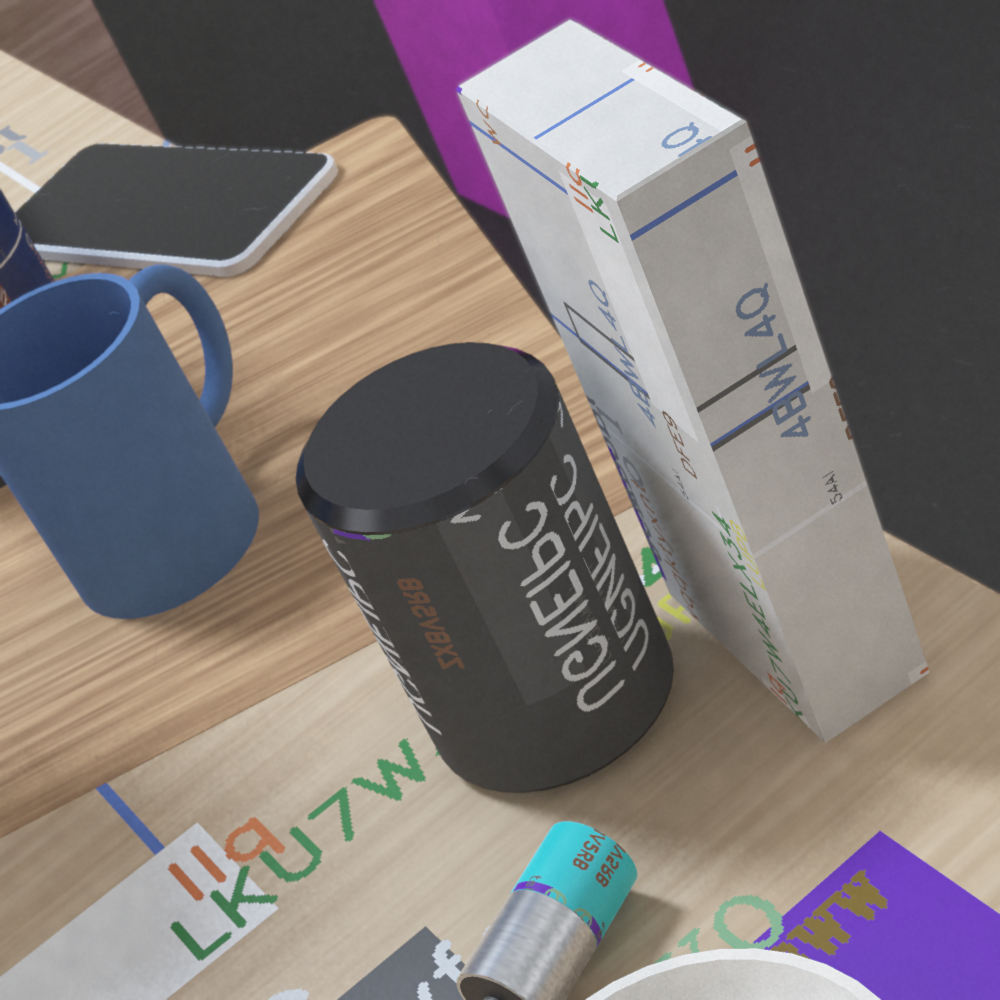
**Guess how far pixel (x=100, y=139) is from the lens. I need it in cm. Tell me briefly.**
I'd estimate 104 cm.

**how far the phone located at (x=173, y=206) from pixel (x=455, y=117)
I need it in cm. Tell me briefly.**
approx 168 cm

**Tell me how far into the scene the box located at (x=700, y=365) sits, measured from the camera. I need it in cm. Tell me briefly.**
Depth: 51 cm.

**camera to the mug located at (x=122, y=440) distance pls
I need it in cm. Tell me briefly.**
Depth: 70 cm.

